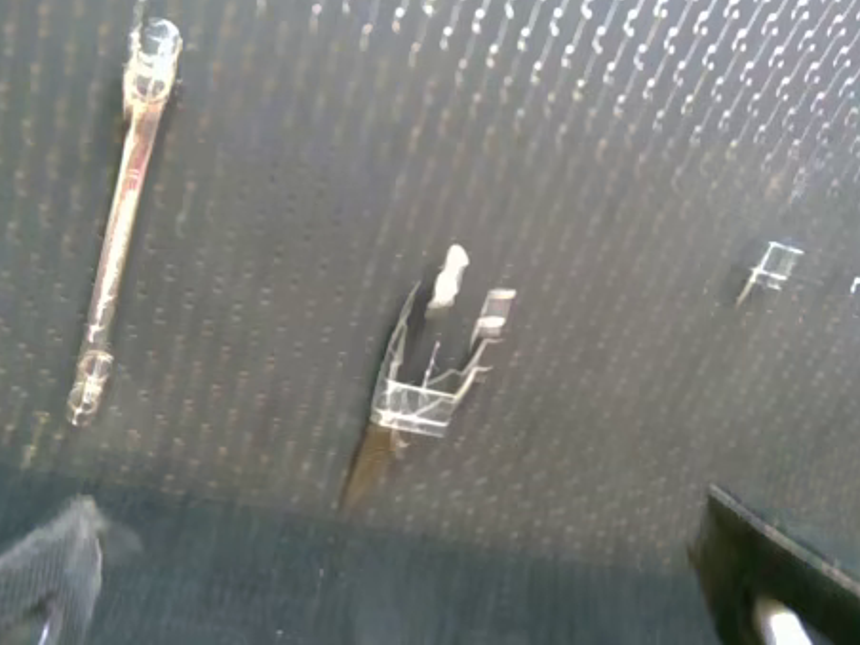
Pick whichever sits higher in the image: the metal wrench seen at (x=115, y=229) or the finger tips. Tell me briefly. In the image, the metal wrench seen at (x=115, y=229) appears higher than the finger tips.
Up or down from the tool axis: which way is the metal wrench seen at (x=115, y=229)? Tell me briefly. You'd move down.
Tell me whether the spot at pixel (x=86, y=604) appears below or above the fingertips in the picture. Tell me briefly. In the picture, the spot at pixel (x=86, y=604) is below the fingertips.
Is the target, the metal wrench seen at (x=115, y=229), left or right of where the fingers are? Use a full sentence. The lateral correction needed for the metal wrench seen at (x=115, y=229) is to the left.
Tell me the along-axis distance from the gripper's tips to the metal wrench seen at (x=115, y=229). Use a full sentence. The remaining forward travel before the fingers are even with the metal wrench seen at (x=115, y=229) is 219 mm.
